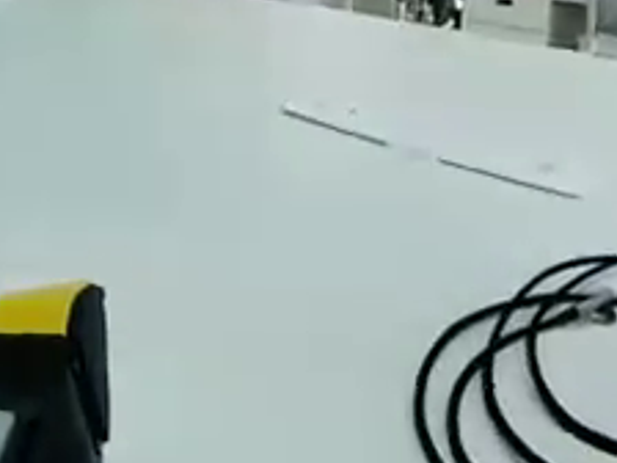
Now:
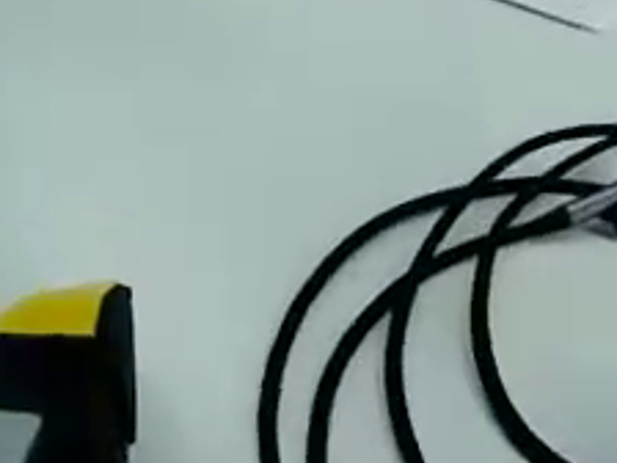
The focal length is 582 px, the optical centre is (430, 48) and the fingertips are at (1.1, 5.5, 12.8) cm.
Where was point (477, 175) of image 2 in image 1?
[515, 294]
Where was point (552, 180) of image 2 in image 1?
[562, 294]
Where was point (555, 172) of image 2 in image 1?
[564, 289]
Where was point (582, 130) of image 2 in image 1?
[579, 262]
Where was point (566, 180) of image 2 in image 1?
[571, 293]
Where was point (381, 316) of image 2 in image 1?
[473, 375]
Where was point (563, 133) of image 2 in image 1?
[566, 264]
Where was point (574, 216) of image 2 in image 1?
[580, 312]
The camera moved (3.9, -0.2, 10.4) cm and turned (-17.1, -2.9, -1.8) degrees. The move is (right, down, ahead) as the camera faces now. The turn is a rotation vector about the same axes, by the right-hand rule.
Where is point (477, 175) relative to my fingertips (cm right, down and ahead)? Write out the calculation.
Match in image 1: (515, 294)
Lens distortion: too large to triangulate
Estimated depth ≈ 18.7 cm
Right of the camera = (x − centre x) × depth ÷ focal length = (477 − 430) × 18.7 ÷ 582 = 1.5 cm
Down from the camera = (y − centre y) × depth ÷ focal length = (175 − 48) × 18.7 ÷ 582 = 4.1 cm
Offset = (right, down, depth) − fingertips = (1.5, 4.1, 18.7) − (1.1, 5.5, 12.8) = (0.4, -1.4, 5.9) cm
Between the fingers? no
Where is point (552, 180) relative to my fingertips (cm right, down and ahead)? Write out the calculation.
Match in image 1: (562, 294)
Lens distortion: too large to triangulate
Estimated depth ≈ 18.8 cm
Right of the camera ≈ 4.1 cm
Down from the camera ≈ 4.4 cm
Offset = (right, down, depth) − fingertips = (4.1, 4.4, 18.8) − (1.1, 5.5, 12.8) = (3.0, -1.1, 6.0) cm
Between the fingers? no
